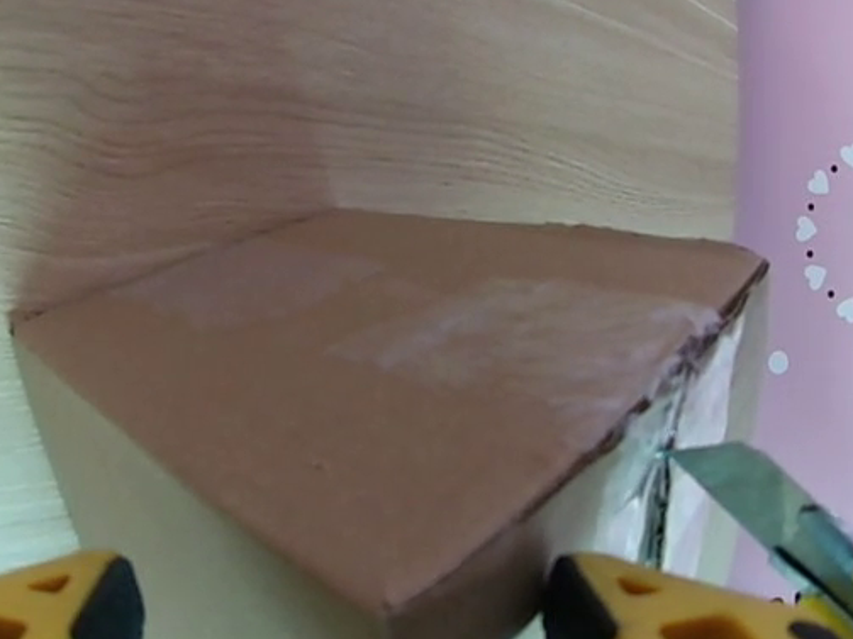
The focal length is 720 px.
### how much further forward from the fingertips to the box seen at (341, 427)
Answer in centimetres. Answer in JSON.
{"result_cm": 3.1}

